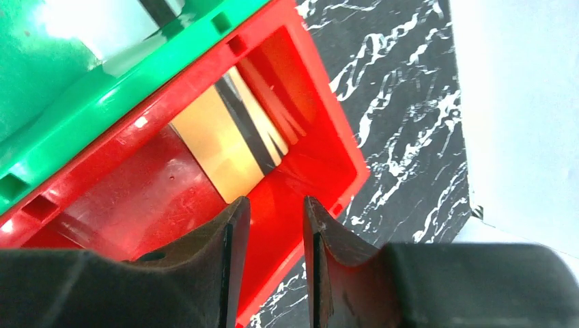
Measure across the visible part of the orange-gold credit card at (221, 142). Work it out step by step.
Real size ≈ 5.9 cm
Endpoints: (197, 160), (265, 113)
Size in pixels = √((265 - 197)² + (160 - 113)²) = 83 px
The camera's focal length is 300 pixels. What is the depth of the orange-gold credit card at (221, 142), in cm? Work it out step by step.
Depth = focal length · real size / size in pixels = 300 · 5.9 / 83 = 21.3 cm
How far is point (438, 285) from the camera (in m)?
0.03
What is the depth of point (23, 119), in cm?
14.5
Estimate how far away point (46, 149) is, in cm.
9.2
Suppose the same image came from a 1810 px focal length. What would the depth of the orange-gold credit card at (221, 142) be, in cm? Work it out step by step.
Depth = focal length · real size / size in pixels = 1810 · 5.9 / 83 = 128.7 cm
